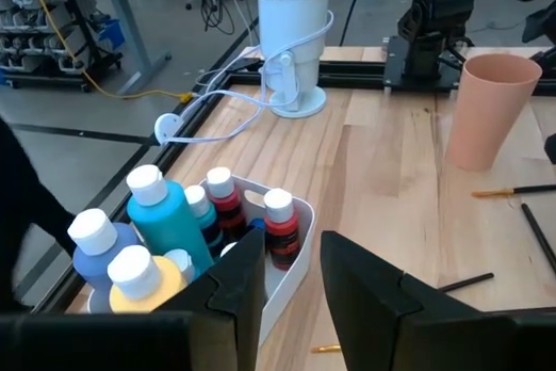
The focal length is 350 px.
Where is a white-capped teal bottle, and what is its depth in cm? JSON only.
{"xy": [159, 211], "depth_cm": 28.0}
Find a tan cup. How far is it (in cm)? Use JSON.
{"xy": [497, 71], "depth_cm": 40.6}
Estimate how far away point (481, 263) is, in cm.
35.7
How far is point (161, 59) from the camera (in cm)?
293.7
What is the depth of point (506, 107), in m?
0.378
